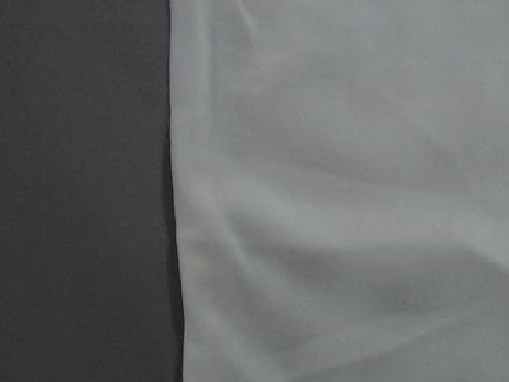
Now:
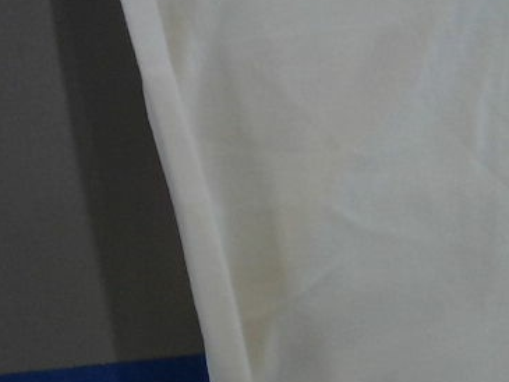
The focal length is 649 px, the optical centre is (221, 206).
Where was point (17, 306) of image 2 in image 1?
[136, 376]
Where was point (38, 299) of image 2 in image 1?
[159, 369]
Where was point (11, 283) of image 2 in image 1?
[131, 352]
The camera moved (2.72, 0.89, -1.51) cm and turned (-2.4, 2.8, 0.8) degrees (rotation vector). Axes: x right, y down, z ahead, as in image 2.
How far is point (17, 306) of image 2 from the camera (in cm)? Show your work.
In image 1: (136, 376)
Lens distortion: small
Without the rotation = (136, 376) rotated by (2.4, -2.8, -0.8) degrees = (107, 350)
Shift in x = 107 - 17 = 90 px
Pixels from centre = 107 - 221 = -114 px
Depth = (focal length · move right - pixels from centre · move ahead) / shift = (649 · 2.72 - (-114) · (-1.51)) / 90 = (1765.28 - 172.14) / 90 = 1593.14 / 90 = 17.7 cm
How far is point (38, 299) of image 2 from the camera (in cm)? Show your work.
In image 1: (159, 369)
Lens distortion: small
Without the rotation = (159, 369) rotated by (2.4, -2.8, -0.8) degrees = (130, 342)
Shift in x = 130 - 38 = 92 px
Pixels from centre = 130 - 221 = -91 px
Depth = (focal length · move right - pixels from centre · move ahead) / shift = (649 · 2.72 - (-91) · (-1.51)) / 92 = (1765.28 - 137.41) / 92 = 1627.87 / 92 = 17.7 cm
